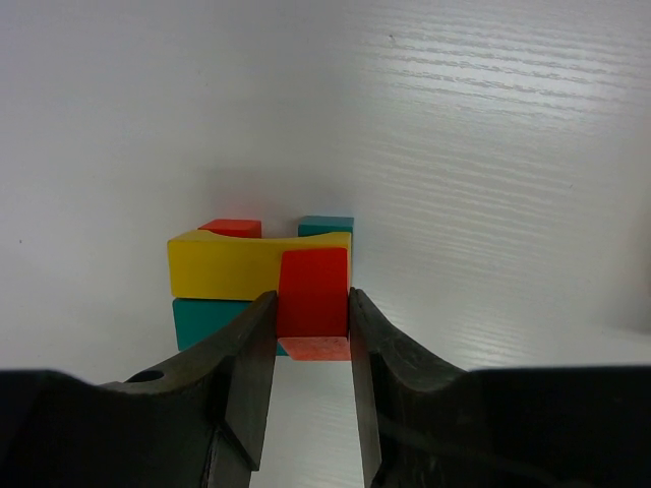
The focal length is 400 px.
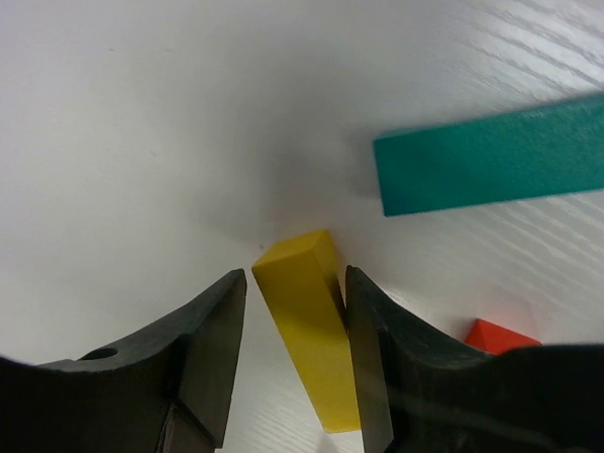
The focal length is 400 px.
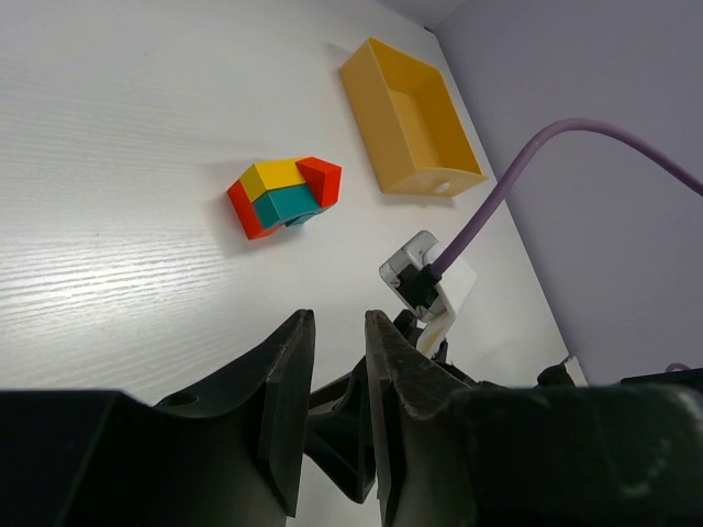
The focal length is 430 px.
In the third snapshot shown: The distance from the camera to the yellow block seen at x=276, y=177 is 35.9 centimetres.
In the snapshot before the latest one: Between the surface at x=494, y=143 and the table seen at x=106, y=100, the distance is 15.1 centimetres.
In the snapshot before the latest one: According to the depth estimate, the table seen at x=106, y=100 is 16.8 centimetres from the camera.
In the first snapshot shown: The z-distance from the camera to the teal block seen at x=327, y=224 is 19.0 centimetres.
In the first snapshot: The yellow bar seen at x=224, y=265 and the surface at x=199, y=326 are 3.0 centimetres apart.
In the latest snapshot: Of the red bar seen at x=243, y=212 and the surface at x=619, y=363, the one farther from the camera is the surface at x=619, y=363.
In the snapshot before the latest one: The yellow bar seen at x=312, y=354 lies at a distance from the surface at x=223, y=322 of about 5.3 centimetres.
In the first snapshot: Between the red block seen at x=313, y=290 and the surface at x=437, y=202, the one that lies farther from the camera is the surface at x=437, y=202.
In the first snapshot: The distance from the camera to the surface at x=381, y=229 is 20.5 centimetres.
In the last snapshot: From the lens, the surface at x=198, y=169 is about 35.7 centimetres away.
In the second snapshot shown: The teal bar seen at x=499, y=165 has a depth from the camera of 11.0 centimetres.
